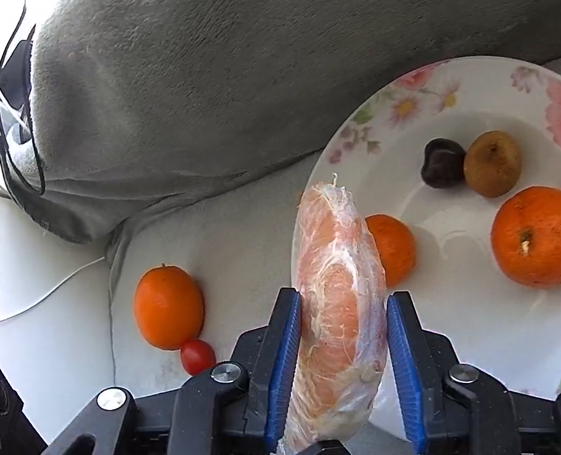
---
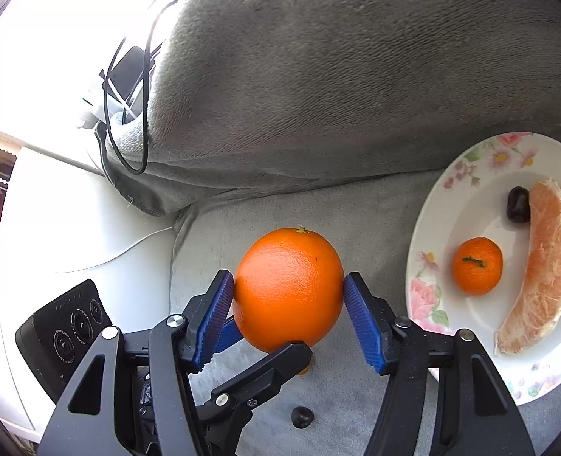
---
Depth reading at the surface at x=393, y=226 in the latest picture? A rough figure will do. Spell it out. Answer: One hundred seventy-one millimetres
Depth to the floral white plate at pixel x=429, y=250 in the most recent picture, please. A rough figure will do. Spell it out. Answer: One hundred twenty-eight millimetres
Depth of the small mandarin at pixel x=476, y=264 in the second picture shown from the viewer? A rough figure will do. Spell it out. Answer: Ninety-seven millimetres
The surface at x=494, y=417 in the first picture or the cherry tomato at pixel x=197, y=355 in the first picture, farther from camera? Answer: The cherry tomato at pixel x=197, y=355 in the first picture
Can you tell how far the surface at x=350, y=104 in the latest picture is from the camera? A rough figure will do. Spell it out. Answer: Ninety-five millimetres
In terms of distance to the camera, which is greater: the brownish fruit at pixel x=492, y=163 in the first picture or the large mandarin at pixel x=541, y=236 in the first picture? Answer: The brownish fruit
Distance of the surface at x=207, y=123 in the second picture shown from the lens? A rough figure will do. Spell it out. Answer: One hundred twenty-one millimetres
